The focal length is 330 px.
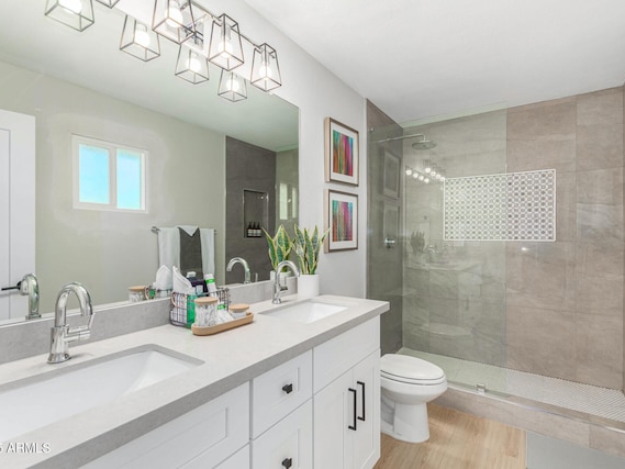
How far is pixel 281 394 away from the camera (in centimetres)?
108

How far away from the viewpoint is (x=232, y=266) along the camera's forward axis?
1.69 m

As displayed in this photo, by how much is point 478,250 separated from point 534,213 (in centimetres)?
65

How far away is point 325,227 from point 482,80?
1.63 metres

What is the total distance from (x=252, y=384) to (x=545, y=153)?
3054 millimetres

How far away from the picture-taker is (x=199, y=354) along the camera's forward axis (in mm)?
1022

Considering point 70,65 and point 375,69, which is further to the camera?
point 375,69

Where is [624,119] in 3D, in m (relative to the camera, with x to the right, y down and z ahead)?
(2.39, -0.88, 2.44)

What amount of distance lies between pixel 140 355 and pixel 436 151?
259 centimetres

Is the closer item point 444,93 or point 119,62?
point 119,62

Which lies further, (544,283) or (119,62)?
(544,283)

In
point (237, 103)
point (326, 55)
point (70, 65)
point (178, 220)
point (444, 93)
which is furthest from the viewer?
point (444, 93)

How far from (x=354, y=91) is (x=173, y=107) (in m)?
1.64

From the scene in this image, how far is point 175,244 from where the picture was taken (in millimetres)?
1414

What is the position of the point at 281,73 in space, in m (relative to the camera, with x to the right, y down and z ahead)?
(-0.18, -0.95, 1.94)

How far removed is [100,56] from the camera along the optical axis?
1.20m

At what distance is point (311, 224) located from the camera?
2.15 m

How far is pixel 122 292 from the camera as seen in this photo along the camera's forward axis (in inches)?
49.7

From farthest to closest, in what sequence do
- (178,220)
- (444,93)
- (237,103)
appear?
(444,93), (237,103), (178,220)

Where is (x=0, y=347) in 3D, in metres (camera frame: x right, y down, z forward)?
(-0.88, 0.32, 0.96)

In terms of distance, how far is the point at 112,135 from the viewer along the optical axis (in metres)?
1.22

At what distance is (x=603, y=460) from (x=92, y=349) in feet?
8.71

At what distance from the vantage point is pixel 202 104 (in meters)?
1.55
